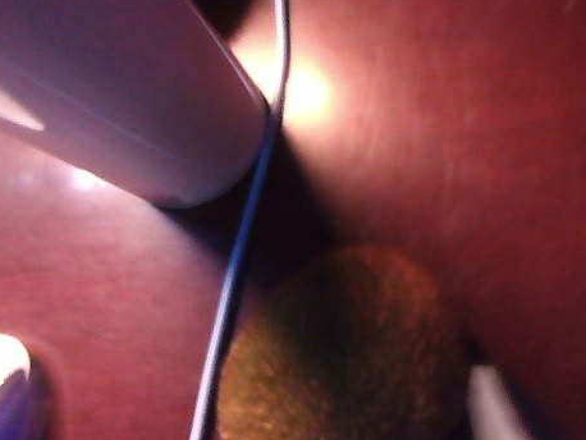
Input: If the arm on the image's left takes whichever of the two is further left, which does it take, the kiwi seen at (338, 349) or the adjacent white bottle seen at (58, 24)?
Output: the adjacent white bottle
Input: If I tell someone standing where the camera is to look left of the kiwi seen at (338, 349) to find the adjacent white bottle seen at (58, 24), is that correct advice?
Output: yes
